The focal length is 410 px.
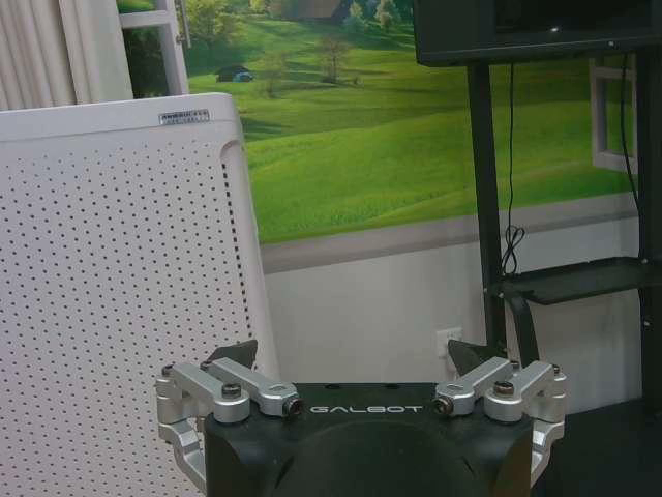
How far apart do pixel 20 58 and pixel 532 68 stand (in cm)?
128.1

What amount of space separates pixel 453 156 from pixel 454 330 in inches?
20.43

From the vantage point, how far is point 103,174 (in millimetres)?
567

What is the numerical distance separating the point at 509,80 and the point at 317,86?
0.557 meters

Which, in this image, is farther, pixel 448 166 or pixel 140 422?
pixel 448 166

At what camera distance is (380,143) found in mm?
1137

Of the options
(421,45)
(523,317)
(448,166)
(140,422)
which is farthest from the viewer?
(448,166)

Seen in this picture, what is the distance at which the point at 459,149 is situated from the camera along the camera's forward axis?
1.171 meters

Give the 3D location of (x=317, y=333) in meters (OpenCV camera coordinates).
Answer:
(-0.046, 0.231, 1.187)

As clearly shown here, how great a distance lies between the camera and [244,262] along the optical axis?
621 mm

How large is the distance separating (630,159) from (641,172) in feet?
0.352

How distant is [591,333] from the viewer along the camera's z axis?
131.4cm

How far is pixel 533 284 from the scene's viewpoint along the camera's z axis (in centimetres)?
108.4

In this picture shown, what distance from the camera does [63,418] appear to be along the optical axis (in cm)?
60.2

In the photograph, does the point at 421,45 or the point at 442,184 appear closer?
the point at 421,45

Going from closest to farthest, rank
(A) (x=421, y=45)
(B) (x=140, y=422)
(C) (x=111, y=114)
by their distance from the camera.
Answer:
1. (C) (x=111, y=114)
2. (B) (x=140, y=422)
3. (A) (x=421, y=45)

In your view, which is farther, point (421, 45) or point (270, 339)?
point (421, 45)

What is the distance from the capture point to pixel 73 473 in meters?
0.616

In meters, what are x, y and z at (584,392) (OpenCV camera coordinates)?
(0.837, 0.459, 1.340)

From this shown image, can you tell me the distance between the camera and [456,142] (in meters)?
1.167

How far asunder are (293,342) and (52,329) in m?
0.681

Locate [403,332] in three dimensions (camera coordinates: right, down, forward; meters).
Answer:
(0.213, 0.235, 1.223)

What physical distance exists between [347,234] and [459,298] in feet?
1.314
